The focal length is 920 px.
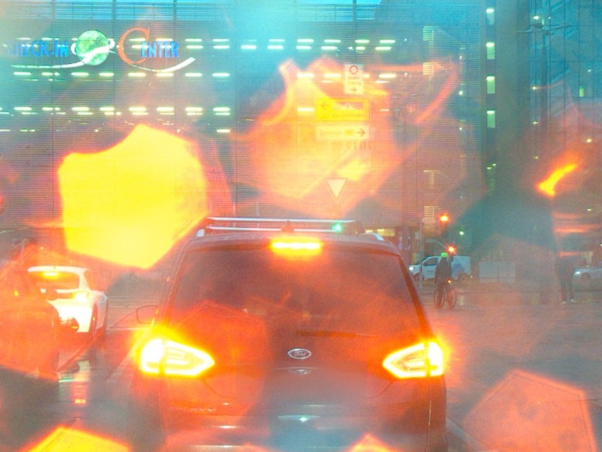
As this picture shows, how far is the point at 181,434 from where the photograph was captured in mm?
4749

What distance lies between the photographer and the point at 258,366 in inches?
184

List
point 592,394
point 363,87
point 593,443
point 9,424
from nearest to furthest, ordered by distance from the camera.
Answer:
point 593,443 → point 9,424 → point 592,394 → point 363,87

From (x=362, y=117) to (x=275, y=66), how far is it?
293 cm

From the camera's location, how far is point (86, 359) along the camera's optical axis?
17.6m

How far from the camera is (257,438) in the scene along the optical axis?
460 cm

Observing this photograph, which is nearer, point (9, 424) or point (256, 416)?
point (256, 416)

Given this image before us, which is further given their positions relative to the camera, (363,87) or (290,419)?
(363,87)

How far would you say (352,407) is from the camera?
465 centimetres

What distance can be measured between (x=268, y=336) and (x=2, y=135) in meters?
22.5

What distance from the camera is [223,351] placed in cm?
467

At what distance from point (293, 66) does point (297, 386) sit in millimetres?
23168

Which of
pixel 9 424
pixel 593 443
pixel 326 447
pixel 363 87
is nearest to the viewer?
pixel 326 447

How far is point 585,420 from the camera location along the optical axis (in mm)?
9148

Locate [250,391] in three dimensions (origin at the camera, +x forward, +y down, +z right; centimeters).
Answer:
(463, 80, -26)

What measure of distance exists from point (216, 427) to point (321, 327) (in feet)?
2.36

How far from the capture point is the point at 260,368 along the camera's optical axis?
465cm

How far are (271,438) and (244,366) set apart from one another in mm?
375

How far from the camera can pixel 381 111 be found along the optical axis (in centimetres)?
2731

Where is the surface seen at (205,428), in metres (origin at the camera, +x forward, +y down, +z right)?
(4.58, 0.97, -0.48)

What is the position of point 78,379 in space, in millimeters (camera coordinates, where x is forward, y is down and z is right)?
(17469, 2811, -4269)

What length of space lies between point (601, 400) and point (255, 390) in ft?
21.8

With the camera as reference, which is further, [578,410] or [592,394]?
[592,394]
